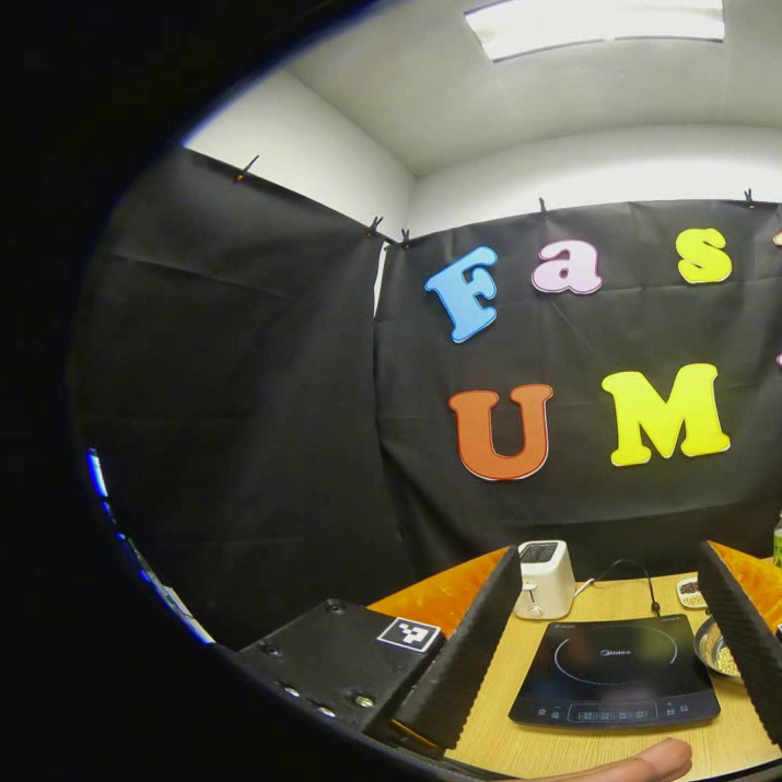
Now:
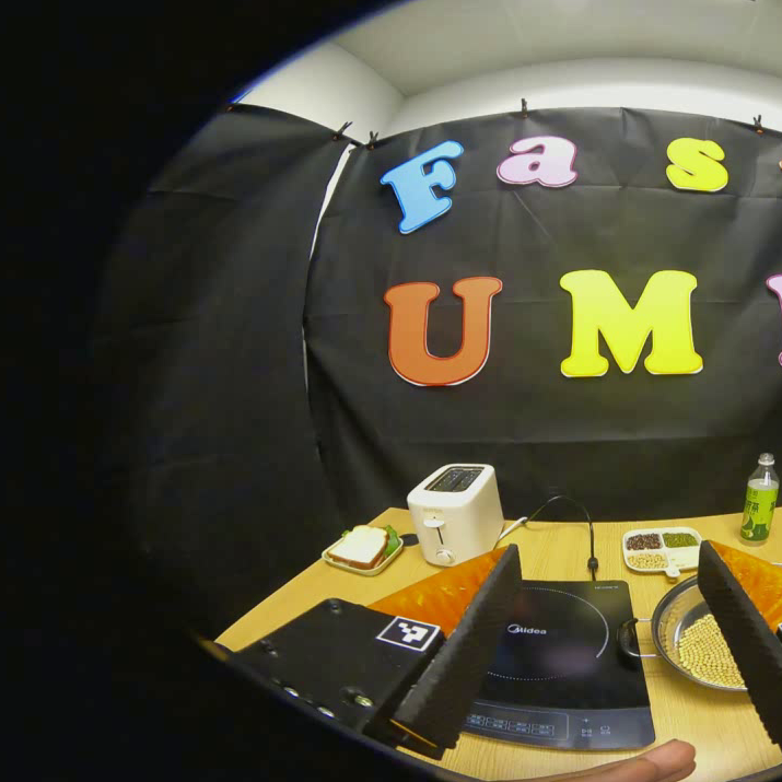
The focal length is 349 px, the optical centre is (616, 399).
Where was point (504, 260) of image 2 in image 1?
[551, 367]
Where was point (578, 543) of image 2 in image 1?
[640, 593]
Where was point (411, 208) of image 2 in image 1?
[460, 317]
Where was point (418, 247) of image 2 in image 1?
[472, 356]
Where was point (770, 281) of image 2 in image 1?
[779, 359]
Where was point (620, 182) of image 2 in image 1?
[640, 283]
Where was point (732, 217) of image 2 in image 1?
[740, 302]
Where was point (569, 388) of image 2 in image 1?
[619, 474]
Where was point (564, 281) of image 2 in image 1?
[606, 384]
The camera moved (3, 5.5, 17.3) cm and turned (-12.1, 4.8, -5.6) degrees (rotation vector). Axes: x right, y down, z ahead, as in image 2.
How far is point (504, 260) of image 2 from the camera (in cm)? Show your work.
Match in image 1: (551, 367)
Lens distortion: too large to triangulate
Depth: about 78.7 cm
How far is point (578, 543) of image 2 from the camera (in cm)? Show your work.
Match in image 1: (640, 593)
Lens distortion: too large to triangulate
Depth: about 63.7 cm
